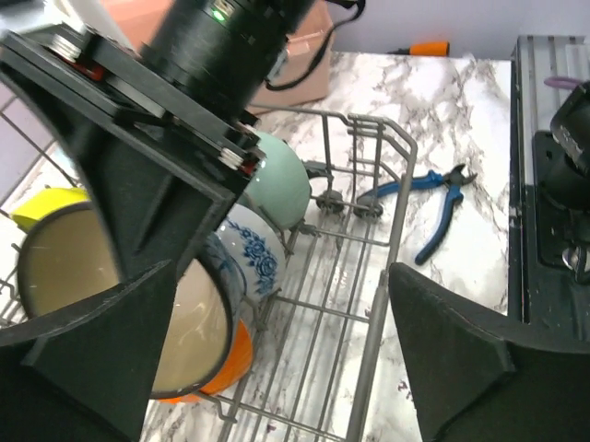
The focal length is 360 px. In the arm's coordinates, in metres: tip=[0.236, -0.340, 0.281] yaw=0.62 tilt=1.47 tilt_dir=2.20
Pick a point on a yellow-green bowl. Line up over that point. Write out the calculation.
Yellow-green bowl: pixel (50, 200)
Where the gripper would land: (329, 386)
Error right in the picture ~ -0.251 m
Error up in the picture ~ 0.147 m
Picture right, in the arm's axes = (cos(yaw), sin(yaw)) = (cos(0.62), sin(0.62)) = (0.814, 0.581)
Picture up, in the arm's axes = (-sin(yaw), cos(yaw)) = (-0.581, 0.814)
Move = error right * picture right + error up * picture up = -0.251 * (0.814, 0.581) + 0.147 * (-0.581, 0.814) = (-0.290, -0.026) m
Goal = tip + move = (0.236, -0.340) + (-0.290, -0.026) = (-0.054, -0.366) m
Length of the move = sqrt((-0.290)**2 + (-0.026)**2) = 0.291 m
Lined up before the move (within 0.02 m)? 0.291 >= 0.02, so no
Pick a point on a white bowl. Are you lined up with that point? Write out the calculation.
White bowl: pixel (249, 238)
Where the gripper would land: (329, 386)
Error right in the picture ~ -0.057 m
Error up in the picture ~ 0.102 m
Picture right, in the arm's axes = (cos(yaw), sin(yaw)) = (cos(0.62), sin(0.62)) = (0.814, 0.581)
Picture up, in the arm's axes = (-sin(yaw), cos(yaw)) = (-0.581, 0.814)
Move = error right * picture right + error up * picture up = -0.057 * (0.814, 0.581) + 0.102 * (-0.581, 0.814) = (-0.106, 0.050) m
Goal = tip + move = (0.236, -0.340) + (-0.106, 0.050) = (0.130, -0.290) m
Length of the move = sqrt((-0.106)**2 + 0.050**2) = 0.117 m
Lined up (within 0.02 m)? 0.117 >= 0.02, so no
